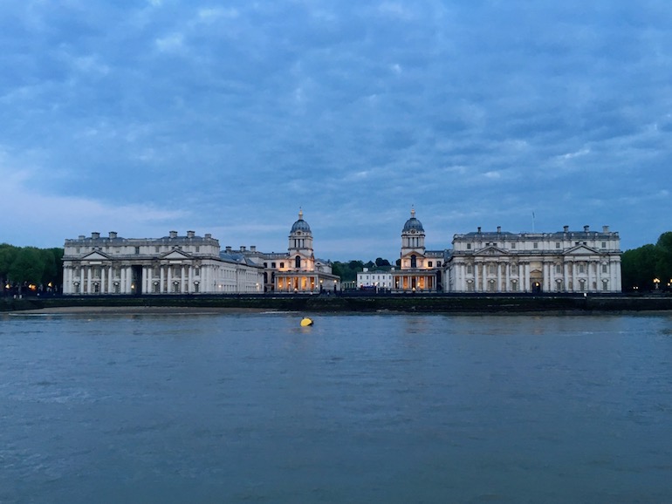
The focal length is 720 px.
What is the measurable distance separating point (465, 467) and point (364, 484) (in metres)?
2.50

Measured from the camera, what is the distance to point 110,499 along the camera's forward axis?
1410 centimetres

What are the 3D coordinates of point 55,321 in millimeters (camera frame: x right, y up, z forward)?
(-30190, -7465, 77500)

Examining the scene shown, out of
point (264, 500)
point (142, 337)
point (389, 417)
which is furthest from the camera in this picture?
point (142, 337)

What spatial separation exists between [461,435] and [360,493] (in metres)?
5.22

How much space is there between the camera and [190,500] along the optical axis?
1396 centimetres

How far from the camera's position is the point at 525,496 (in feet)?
46.0

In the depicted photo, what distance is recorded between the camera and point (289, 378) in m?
29.2

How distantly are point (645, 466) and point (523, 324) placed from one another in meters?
49.4

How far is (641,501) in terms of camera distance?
13719 millimetres

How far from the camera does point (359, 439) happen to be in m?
18.3

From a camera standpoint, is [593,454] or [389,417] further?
[389,417]

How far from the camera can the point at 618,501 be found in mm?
13727

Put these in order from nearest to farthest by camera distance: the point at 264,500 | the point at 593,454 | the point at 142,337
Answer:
1. the point at 264,500
2. the point at 593,454
3. the point at 142,337

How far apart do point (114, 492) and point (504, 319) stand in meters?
63.4

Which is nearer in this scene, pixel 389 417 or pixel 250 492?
pixel 250 492

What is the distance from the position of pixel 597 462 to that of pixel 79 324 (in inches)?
2432

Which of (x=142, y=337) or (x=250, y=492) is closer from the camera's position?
(x=250, y=492)

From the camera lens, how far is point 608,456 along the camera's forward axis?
16781 mm

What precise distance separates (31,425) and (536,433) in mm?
13874

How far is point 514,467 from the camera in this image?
15.9m

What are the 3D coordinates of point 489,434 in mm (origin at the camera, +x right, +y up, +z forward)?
(3997, -4771, 18797)

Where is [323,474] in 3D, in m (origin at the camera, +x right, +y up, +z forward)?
(-0.27, -4.80, 15.52)
